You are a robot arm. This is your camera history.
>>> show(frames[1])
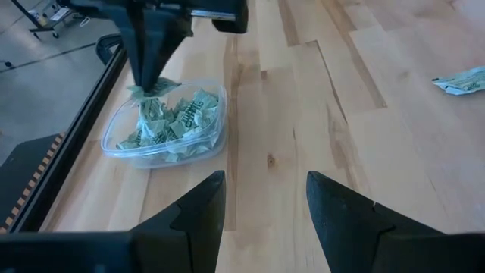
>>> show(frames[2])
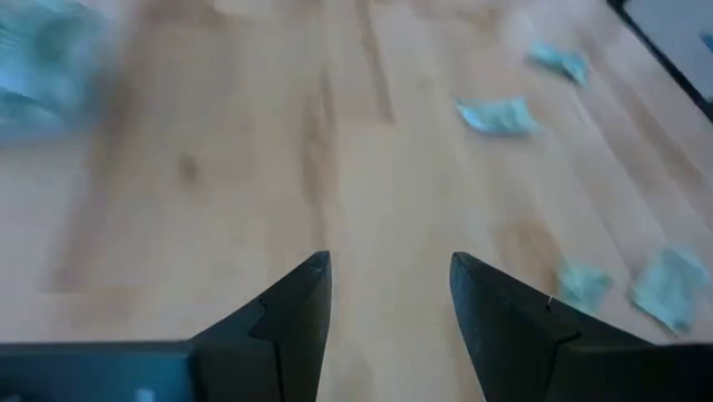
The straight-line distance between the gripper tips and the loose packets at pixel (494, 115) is 7.9 inches.
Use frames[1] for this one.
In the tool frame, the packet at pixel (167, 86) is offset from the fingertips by 3.6 inches left, 0.8 inches up and 6.5 inches forward.
